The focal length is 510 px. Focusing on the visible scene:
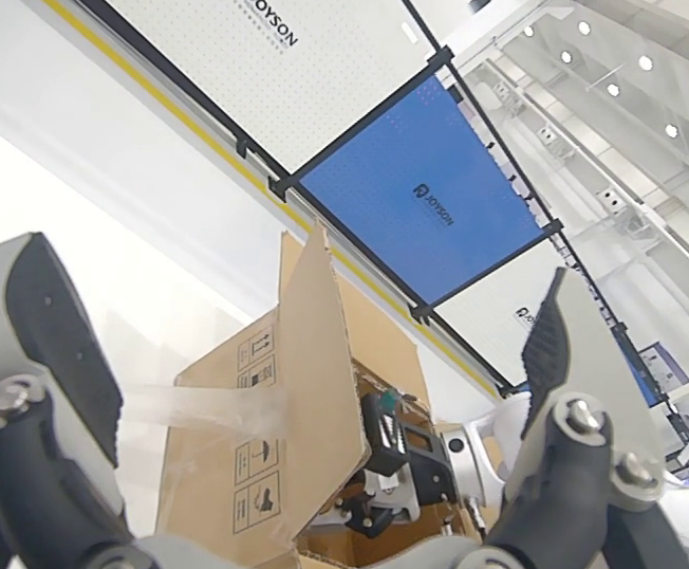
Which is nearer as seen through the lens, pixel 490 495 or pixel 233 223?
pixel 490 495

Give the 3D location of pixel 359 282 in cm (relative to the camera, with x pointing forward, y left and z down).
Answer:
(308.9, -9.5, -1.2)

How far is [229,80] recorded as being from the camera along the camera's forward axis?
7.735 ft

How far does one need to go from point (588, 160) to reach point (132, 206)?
265.72 inches

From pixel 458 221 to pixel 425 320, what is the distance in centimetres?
84.2

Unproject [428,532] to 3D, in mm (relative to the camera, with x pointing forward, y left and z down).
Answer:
(616, -98, 291)

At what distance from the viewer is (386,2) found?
2.24 metres

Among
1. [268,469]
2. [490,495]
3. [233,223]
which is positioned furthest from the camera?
[233,223]

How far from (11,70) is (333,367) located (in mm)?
1762

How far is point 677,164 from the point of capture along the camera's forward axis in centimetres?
693.7

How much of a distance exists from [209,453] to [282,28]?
2238mm

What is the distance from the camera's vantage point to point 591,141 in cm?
702.7

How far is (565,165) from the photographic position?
273.08 inches

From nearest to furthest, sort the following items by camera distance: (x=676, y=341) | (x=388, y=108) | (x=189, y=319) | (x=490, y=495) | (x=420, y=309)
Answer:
(x=490, y=495) < (x=189, y=319) < (x=388, y=108) < (x=420, y=309) < (x=676, y=341)

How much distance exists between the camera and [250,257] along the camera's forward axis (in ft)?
7.17

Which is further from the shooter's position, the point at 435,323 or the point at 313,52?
the point at 435,323

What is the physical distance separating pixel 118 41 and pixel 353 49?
1103mm

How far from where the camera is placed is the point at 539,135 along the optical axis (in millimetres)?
6912

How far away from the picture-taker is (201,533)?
40.6 centimetres

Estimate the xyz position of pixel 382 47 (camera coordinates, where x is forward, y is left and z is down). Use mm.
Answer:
(2374, -185, -1145)

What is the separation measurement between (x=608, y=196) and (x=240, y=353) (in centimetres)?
746.2

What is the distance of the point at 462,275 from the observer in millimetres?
3463

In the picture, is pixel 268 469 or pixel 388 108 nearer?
pixel 268 469
